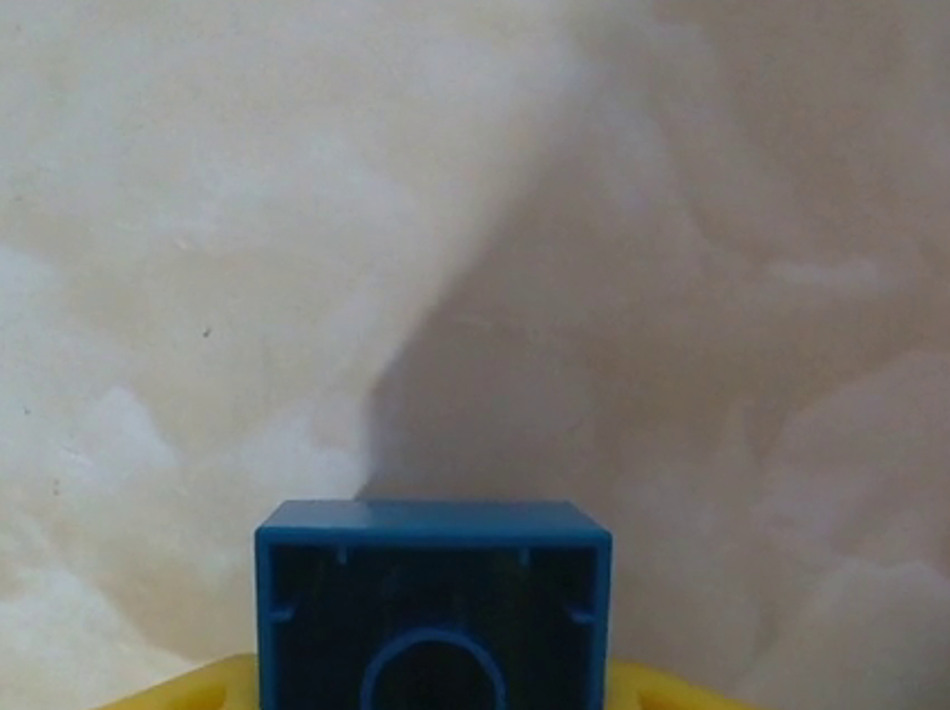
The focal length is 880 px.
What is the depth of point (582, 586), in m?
0.079
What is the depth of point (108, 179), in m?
0.100
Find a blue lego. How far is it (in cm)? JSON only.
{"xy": [434, 632], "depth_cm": 7.8}
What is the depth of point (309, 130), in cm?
10.1
